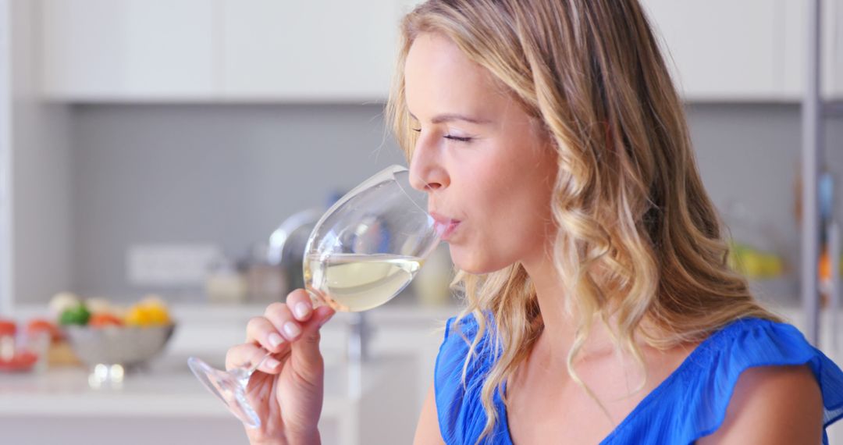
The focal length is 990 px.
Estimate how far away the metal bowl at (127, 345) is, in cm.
235.2
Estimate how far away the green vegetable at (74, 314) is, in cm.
239.8
